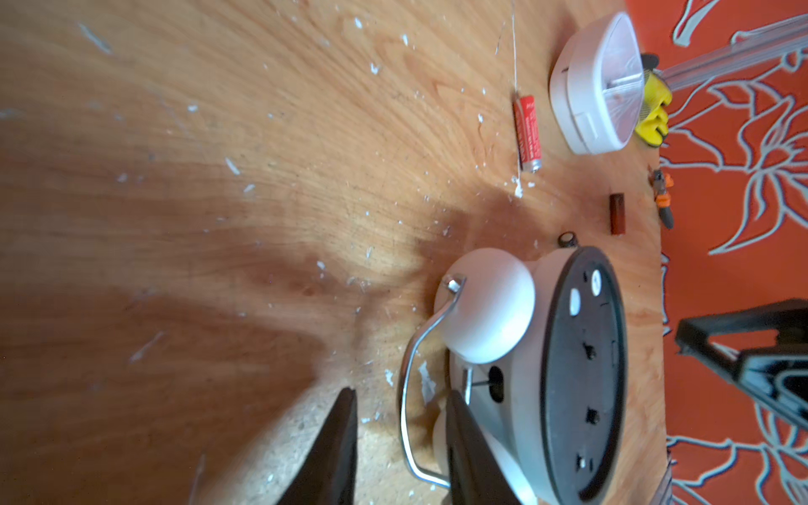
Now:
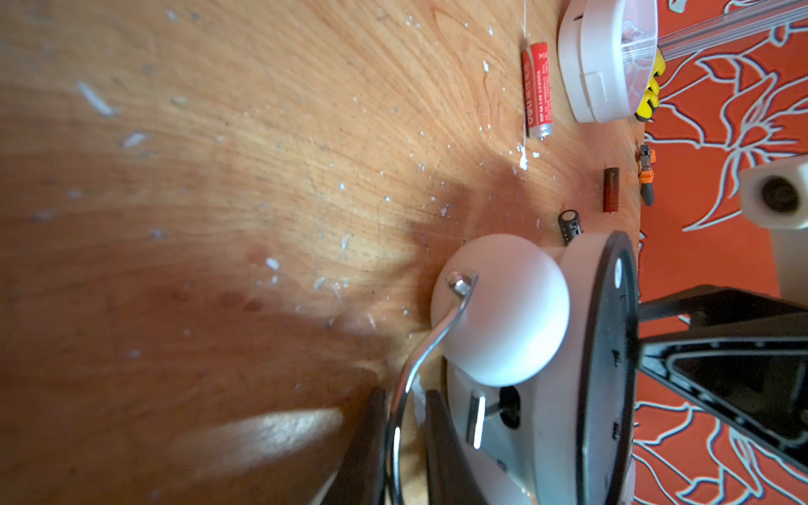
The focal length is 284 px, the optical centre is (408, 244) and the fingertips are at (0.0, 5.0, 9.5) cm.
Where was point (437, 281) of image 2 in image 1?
[439, 285]
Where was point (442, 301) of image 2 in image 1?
[441, 299]
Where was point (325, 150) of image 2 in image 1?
[356, 189]
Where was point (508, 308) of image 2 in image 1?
[485, 300]
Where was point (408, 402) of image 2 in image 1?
[415, 382]
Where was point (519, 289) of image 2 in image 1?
[493, 286]
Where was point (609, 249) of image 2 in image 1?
[568, 259]
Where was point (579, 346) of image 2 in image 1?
[542, 331]
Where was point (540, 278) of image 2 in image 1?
[511, 278]
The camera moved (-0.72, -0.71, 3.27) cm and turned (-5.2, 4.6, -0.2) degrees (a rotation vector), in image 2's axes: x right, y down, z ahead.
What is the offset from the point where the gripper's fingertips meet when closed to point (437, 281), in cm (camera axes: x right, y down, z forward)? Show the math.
Match in image 1: (439, 285)
Lens distortion: small
Without the rotation = (439, 285) rotated by (5.2, -4.6, 0.2) degrees = (416, 259)
Disparity in y = 259 - 281 = -22 px
Pixels from centre = 259 - 244 = 15 px
Depth = (focal length × move down - pixels from centre × move ahead) / disparity = (284 × (-0.71) - 15 × 3.27) / (-22) = (-201.64 - 49.05) / (-22) = -250.69 / (-22) = 11.4 cm
Right of the camera = (x - centre x) × depth / focal length = (437 - 408) × 11.4 / 284 = 1.2 cm
Down from the camera = (y - centre y) × depth / focal length = (281 - 244) × 11.4 / 284 = 1.5 cm
Offset = (right, down, depth) - fingertips = (1.2, 1.5, 11.4) - (0.0, 5.0, 9.5) = (1.2, -3.5, 1.9) cm
Would the fingertips close on that exact spot? no
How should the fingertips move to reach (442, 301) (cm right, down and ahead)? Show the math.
Match in image 1: (441, 299)
Lens distortion: small
Without the rotation = (441, 299) rotated by (5.2, -4.6, 0.2) degrees = (418, 272)
Disparity in y = 272 - 301 = -29 px
Pixels from centre = 272 - 244 = 28 px
Depth = (focal length × move down - pixels from centre × move ahead) / disparity = (284 × (-0.71) - 28 × 3.27) / (-29) = (-201.64 - 91.56) / (-29) = -293.2 / (-29) = 10.1 cm
Right of the camera = (x - centre x) × depth / focal length = (442 - 408) × 10.1 / 284 = 1.2 cm
Down from the camera = (y - centre y) × depth / focal length = (301 - 244) × 10.1 / 284 = 2.0 cm
Offset = (right, down, depth) - fingertips = (1.2, 2.0, 10.1) - (0.0, 5.0, 9.5) = (1.2, -3.0, 0.6) cm
Would the fingertips close on that exact spot? no
